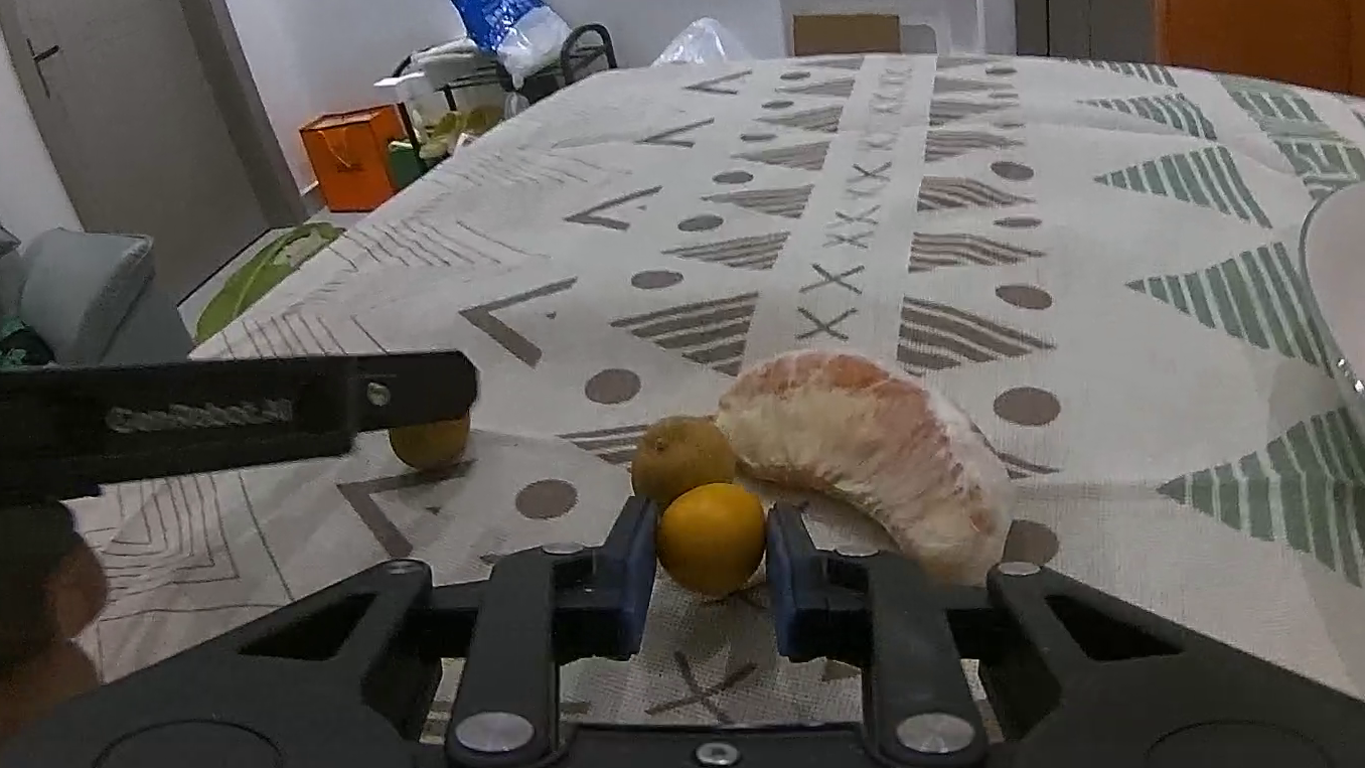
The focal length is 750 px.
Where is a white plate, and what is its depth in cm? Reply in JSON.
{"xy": [1351, 317], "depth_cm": 16.0}
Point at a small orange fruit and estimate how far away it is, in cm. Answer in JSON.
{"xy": [712, 535], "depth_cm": 13.0}
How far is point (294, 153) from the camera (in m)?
2.37
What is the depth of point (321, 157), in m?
2.27
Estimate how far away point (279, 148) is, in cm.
231.6
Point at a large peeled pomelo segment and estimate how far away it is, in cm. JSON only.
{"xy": [873, 453], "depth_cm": 17.7}
